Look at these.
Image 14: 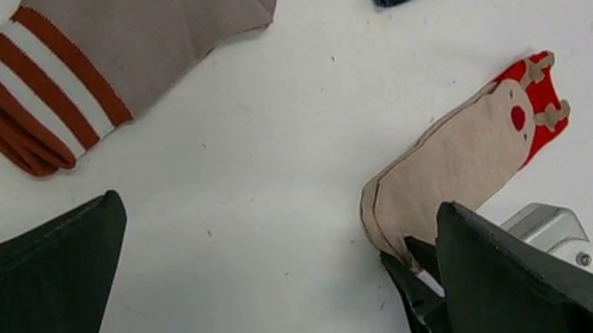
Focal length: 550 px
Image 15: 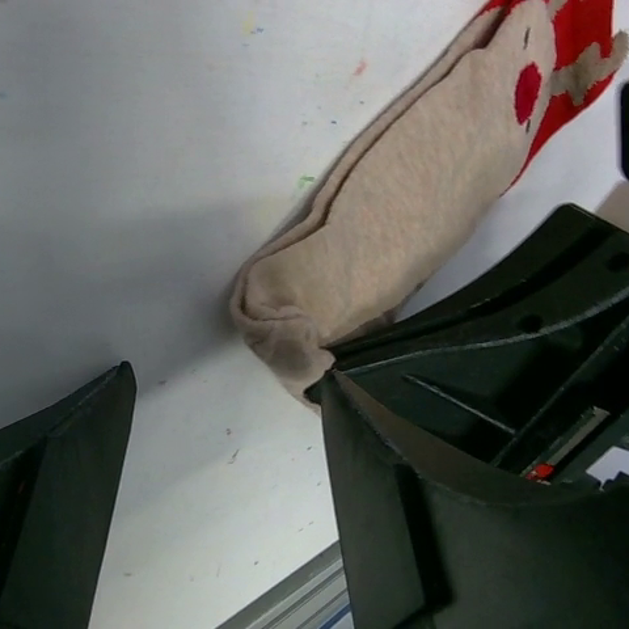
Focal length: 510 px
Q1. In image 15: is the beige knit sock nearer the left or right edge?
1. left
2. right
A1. 2

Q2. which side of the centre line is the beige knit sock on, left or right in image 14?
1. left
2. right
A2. 2

